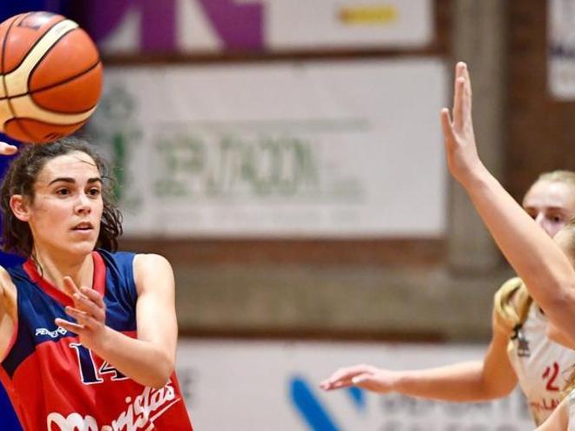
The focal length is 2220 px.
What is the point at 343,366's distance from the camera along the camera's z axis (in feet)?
39.6

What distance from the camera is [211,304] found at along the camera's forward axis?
12.6 meters

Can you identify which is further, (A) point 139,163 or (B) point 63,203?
(A) point 139,163

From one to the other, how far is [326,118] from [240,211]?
30.0 inches

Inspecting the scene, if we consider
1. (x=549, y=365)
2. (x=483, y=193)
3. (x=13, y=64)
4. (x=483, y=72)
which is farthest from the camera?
(x=483, y=72)

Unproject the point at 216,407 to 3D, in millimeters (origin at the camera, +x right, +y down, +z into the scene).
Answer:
(-393, 1066, 12296)

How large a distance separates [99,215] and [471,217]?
638 centimetres

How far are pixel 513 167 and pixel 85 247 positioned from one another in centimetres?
672

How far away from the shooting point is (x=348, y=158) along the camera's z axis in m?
12.3

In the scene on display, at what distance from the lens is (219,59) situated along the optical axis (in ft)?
41.9

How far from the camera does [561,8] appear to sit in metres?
11.9

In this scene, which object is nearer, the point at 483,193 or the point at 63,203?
the point at 483,193

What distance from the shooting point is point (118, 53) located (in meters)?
13.1

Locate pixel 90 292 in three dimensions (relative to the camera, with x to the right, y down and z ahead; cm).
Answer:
(-41, 16, 456)

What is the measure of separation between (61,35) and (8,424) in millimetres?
5999

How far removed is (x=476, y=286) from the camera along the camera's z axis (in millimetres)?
11853

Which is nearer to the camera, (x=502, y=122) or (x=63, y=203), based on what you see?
(x=63, y=203)

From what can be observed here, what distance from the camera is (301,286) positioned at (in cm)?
1245

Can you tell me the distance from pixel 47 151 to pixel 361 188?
6.55 meters

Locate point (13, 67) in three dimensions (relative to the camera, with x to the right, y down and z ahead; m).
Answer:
(-0.69, -0.37, 5.58)

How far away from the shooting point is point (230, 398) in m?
12.3

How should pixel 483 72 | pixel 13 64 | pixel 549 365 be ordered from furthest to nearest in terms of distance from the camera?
pixel 483 72
pixel 549 365
pixel 13 64

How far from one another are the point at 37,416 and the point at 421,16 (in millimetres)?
6980
